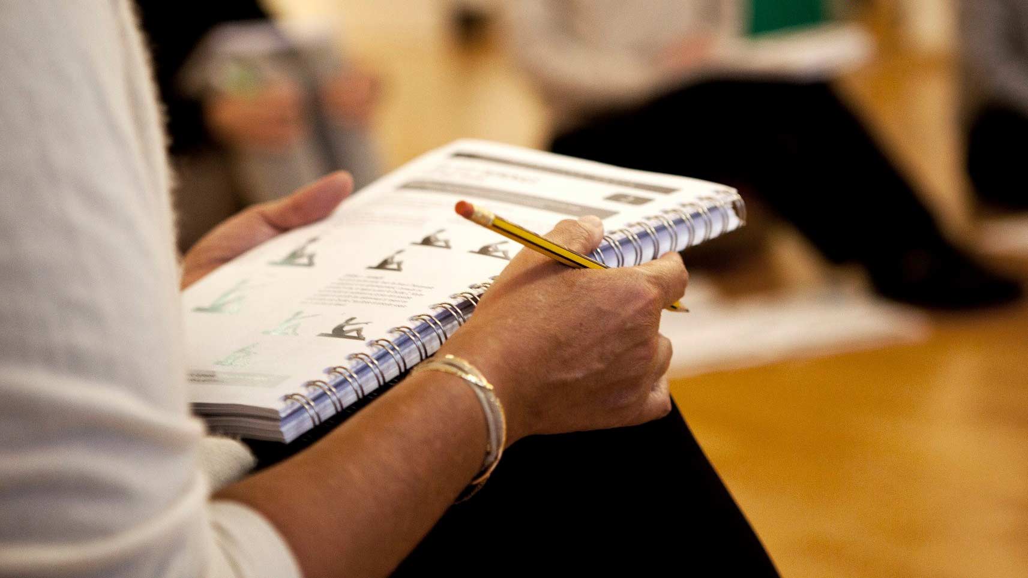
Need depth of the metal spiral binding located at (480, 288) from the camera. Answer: Approx. 68.5 centimeters.
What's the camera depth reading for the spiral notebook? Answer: Approx. 70.4 centimeters.
